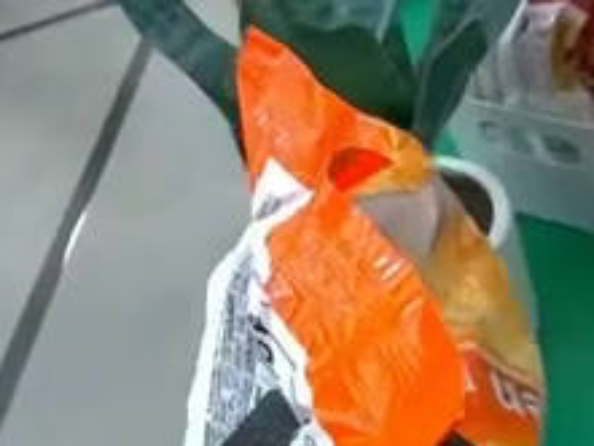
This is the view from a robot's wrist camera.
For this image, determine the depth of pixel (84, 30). 10.3 feet
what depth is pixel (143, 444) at 5.2 feet
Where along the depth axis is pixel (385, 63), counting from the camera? 1.0 feet
